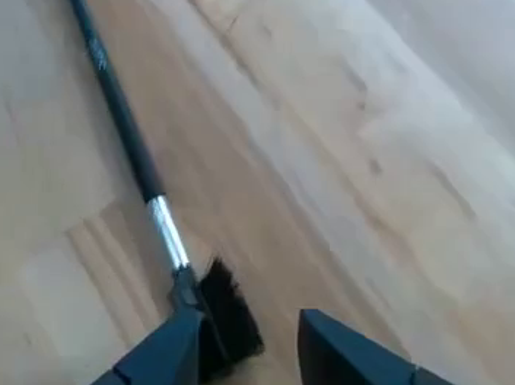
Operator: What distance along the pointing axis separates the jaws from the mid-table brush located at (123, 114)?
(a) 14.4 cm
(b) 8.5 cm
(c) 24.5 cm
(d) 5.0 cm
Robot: (d)
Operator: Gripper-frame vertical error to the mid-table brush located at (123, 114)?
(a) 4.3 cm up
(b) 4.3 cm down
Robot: (a)
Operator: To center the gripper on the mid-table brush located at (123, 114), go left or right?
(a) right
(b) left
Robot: (b)
